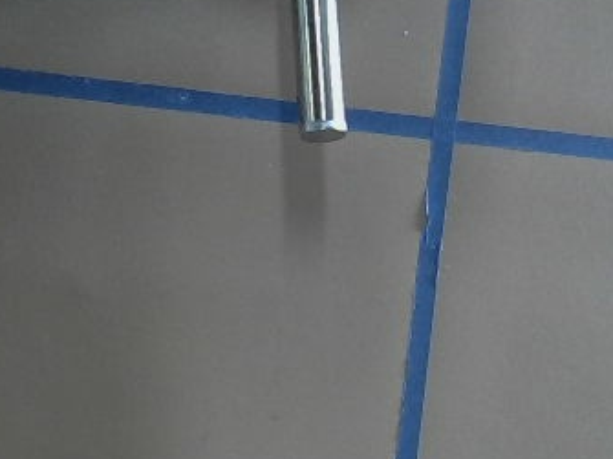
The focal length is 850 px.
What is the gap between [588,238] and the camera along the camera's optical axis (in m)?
0.390

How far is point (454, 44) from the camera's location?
0.392 meters

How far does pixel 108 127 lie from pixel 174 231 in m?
0.054

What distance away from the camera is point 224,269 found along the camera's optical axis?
1.246 feet

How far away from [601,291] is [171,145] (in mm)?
207

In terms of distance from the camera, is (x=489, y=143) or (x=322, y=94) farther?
(x=489, y=143)

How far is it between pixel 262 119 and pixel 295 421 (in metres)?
0.137

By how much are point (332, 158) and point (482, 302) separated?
0.311ft

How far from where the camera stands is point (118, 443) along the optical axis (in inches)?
14.67

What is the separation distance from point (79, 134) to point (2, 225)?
0.053 meters

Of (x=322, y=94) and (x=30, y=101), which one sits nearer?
(x=322, y=94)

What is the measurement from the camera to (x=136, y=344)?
1.232ft

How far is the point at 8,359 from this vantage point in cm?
37.2

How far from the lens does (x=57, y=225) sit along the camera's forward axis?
37.7 centimetres

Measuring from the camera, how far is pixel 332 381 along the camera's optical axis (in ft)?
1.246

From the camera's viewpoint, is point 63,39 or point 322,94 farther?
point 63,39

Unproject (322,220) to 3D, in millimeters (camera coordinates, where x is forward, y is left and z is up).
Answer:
(384, -7, 4)

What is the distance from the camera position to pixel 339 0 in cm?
39.0

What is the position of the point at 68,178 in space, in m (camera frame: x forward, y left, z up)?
(0.378, 0.105, 0.022)

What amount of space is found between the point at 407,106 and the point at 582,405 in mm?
159

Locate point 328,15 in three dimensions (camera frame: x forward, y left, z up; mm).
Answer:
(336, -8, 82)
